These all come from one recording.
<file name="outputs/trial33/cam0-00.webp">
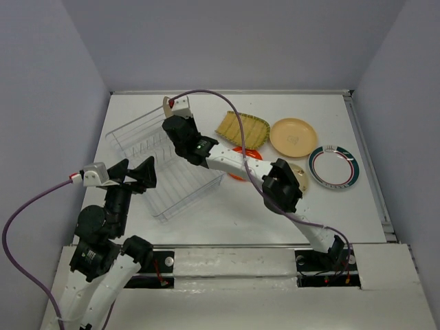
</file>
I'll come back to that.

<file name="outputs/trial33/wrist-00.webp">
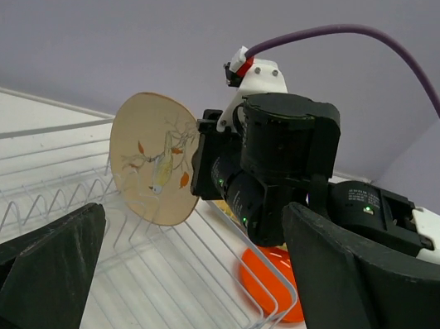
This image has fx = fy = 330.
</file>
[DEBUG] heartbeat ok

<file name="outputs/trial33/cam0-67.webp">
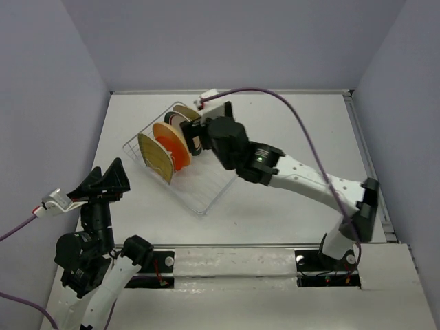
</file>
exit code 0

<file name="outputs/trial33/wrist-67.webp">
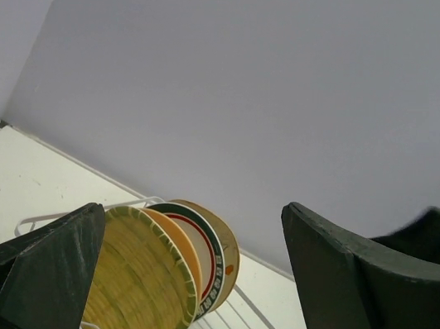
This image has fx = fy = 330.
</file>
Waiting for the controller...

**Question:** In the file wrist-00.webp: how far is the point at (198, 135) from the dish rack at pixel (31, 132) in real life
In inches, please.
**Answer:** 9.5 inches

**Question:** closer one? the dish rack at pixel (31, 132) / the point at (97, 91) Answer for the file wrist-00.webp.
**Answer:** The dish rack at pixel (31, 132)

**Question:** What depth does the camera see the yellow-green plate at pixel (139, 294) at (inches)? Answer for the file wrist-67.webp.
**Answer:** 14.6 inches

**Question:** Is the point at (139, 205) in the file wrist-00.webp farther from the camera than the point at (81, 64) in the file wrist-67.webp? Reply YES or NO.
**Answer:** NO

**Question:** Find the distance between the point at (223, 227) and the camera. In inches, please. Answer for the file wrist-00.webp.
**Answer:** 24.3 inches

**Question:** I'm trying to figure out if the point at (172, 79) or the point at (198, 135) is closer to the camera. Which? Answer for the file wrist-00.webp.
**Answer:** The point at (198, 135)

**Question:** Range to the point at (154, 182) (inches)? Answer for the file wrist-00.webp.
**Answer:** 18.1 inches

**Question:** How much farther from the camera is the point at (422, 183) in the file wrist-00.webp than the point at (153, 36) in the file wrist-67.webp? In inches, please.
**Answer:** 10.8 inches

